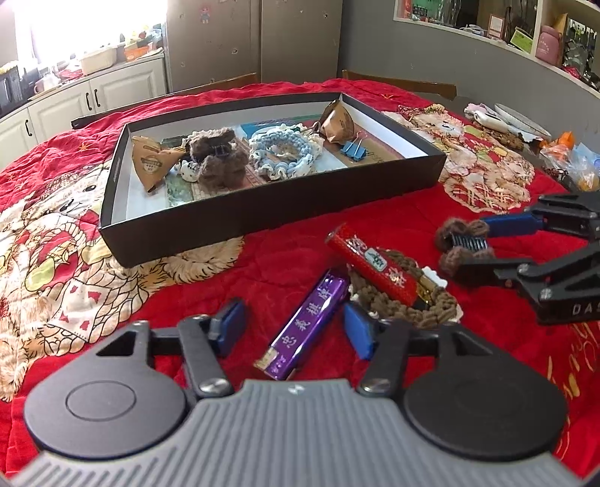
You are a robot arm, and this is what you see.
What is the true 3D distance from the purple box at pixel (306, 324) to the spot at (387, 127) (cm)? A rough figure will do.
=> About 28 cm apart.
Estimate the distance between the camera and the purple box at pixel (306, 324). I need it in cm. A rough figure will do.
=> Close to 15 cm.
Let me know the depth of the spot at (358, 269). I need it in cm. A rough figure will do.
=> The spot at (358, 269) sits about 17 cm away.
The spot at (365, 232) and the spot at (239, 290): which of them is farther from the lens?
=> The farther one is the spot at (365, 232).
